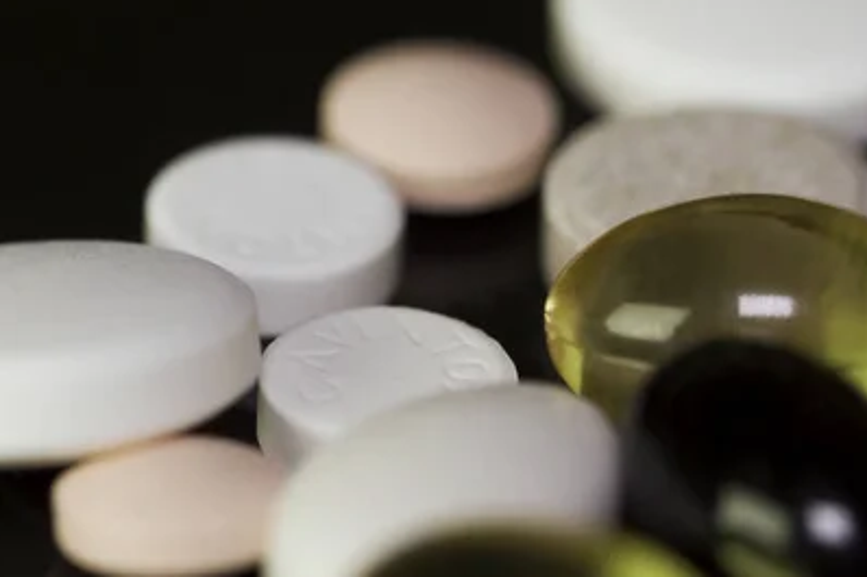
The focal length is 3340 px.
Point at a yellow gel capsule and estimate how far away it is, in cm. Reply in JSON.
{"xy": [754, 299], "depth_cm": 10.6}
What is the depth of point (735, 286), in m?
0.107
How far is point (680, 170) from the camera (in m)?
0.120
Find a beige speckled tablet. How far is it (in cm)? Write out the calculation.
Location: (695, 168)
Opposite edges: (547, 186), (865, 155)
Apparent size = sqrt((865 - 547)^2 + (186 - 155)^2) = 320 px
Actual size: about 1.1 cm
Depth = focal length * actual size / apparent size = 3340 * 1.1 / 320 = 11.5 cm
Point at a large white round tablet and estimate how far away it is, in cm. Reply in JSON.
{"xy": [22, 351], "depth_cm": 10.4}
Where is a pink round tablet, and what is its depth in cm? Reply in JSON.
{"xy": [445, 123], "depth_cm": 12.4}
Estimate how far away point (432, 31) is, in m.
0.138
